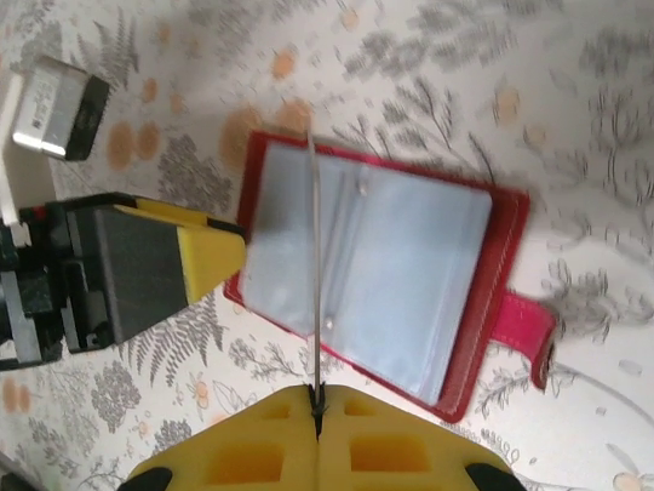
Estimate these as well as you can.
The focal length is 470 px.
(1) which one closer to camera, pixel (201, 28) or pixel (411, 433)?
Solution: pixel (411, 433)
(2) which one closer to camera, pixel (273, 473) or pixel (584, 124)?
Solution: pixel (273, 473)
(3) which one closer to camera, pixel (491, 247) or pixel (246, 360)?
Solution: pixel (491, 247)
(4) How far is pixel (584, 124) located from pixel (273, 473)? Answer in inches. A rough figure will do.
Solution: 7 in
(5) Report the point-to-point distance between pixel (491, 247) and pixel (635, 23). Answer in inches. A rough figure will do.
Solution: 4 in
(6) Calculate the distance from pixel (246, 360) to pixel (411, 433). Answer in inches. A rough figure will do.
Solution: 9 in
(7) Is the gap between the camera and pixel (635, 23) smaller than 3 in?
Solution: no
